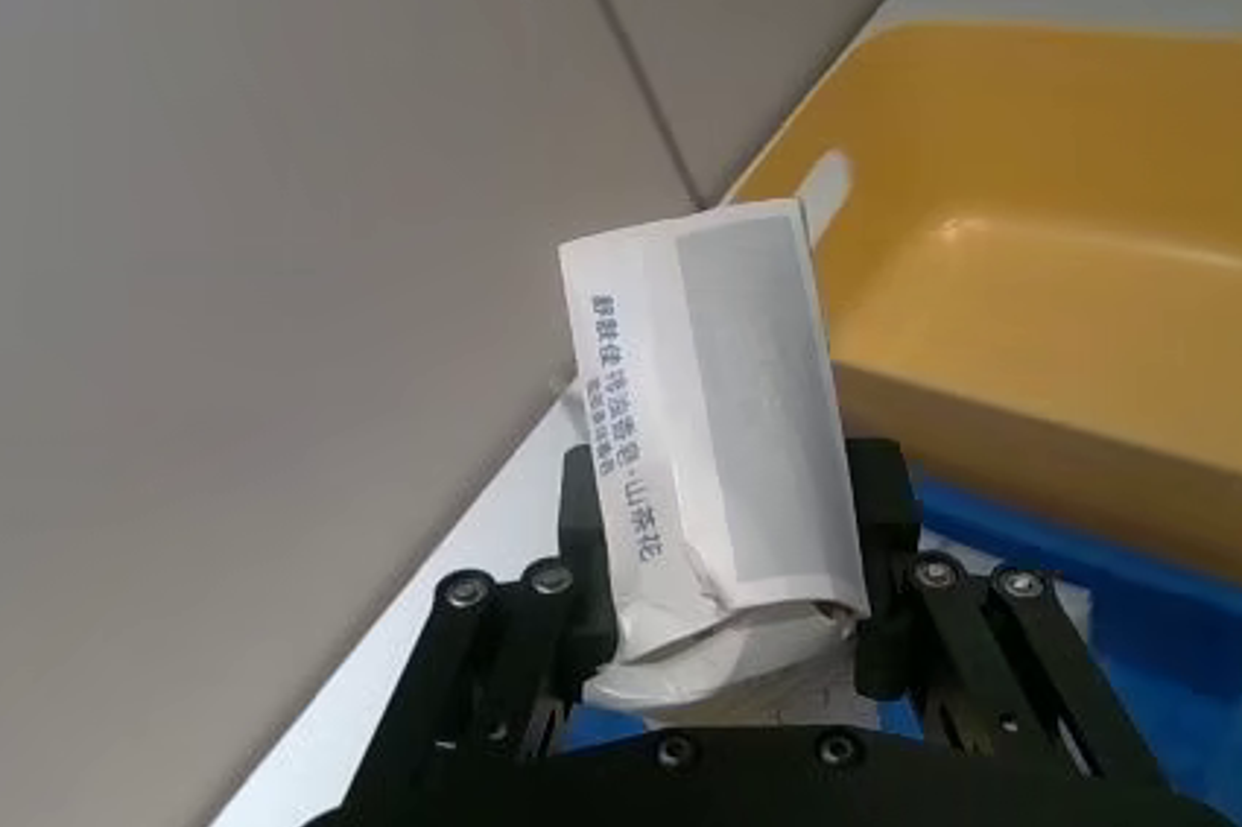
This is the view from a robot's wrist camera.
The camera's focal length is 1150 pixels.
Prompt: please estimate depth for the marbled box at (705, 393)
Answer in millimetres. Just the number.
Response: 155

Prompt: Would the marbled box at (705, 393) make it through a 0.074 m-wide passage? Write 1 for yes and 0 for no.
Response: 1

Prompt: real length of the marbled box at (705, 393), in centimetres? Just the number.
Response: 6.4

